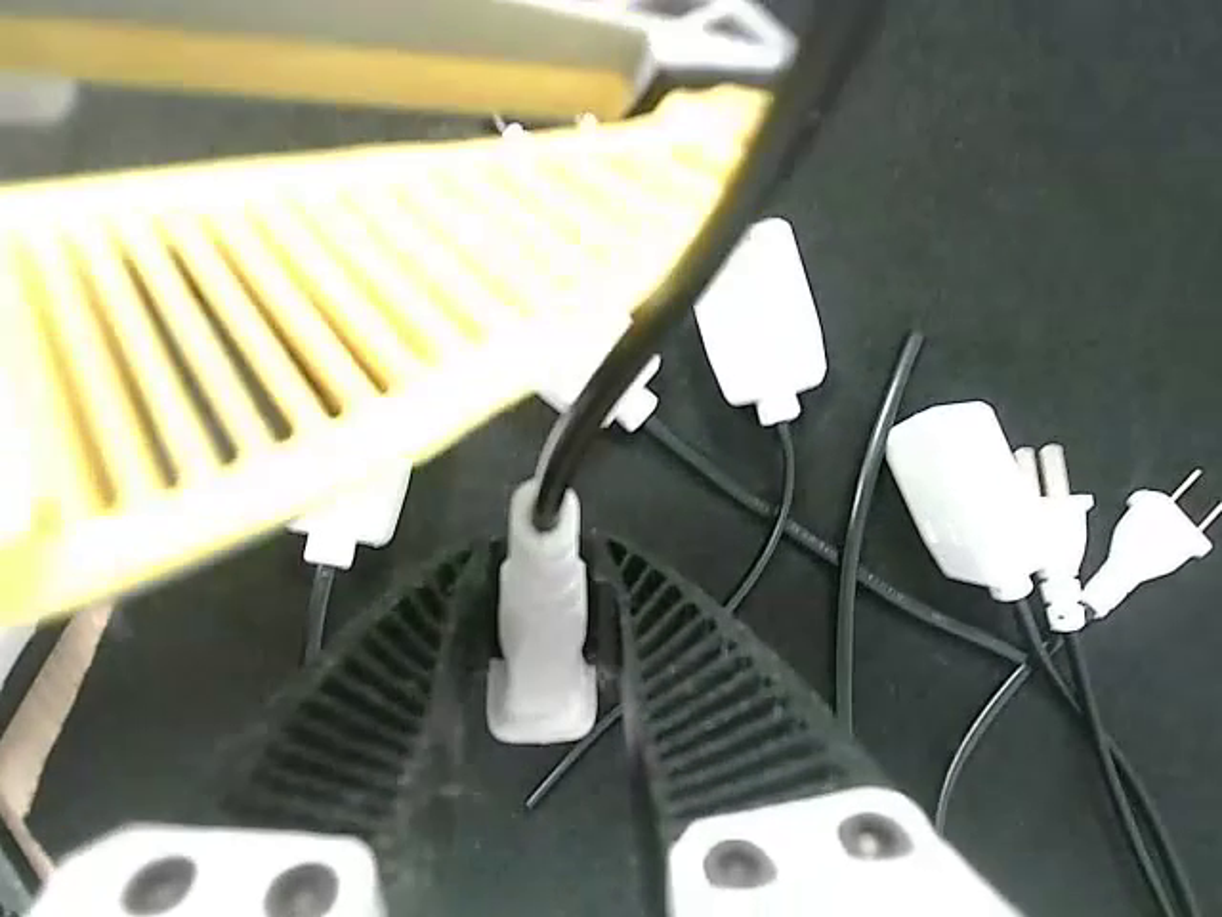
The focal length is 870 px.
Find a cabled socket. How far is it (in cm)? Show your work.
Position in the image: (541, 660)
Edge pixels: (497, 611), (587, 611)
Span in pixels = 587 − 497 = 90 px
True span ≈ 1.3 cm
Distance = focal length × true span ÷ span in pixels = 870 × 1.3 ÷ 90 = 12.6 cm
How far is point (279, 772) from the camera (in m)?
0.084
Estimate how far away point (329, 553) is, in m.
0.220
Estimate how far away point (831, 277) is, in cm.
26.8
